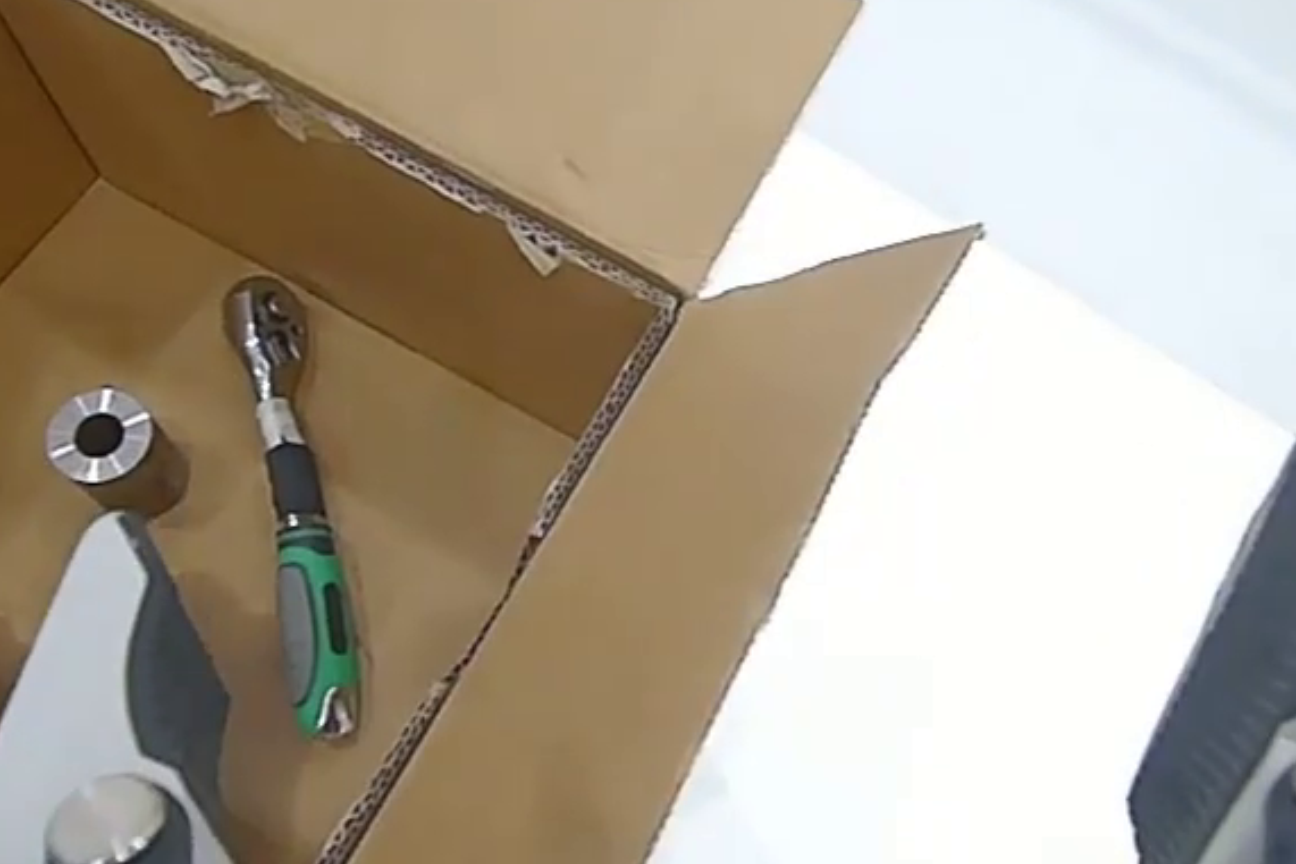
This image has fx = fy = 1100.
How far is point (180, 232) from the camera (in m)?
0.488
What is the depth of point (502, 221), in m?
0.357
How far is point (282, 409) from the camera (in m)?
0.446
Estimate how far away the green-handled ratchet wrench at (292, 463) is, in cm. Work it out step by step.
True size ≈ 18.8 cm
Edge pixels: (264, 285), (336, 737)
Apparent size = √((336 - 264)² + (737 - 285)²) = 458 px
Distance = focal length × true size / apparent size = 1100 × 18.8 / 458 = 45.2 cm
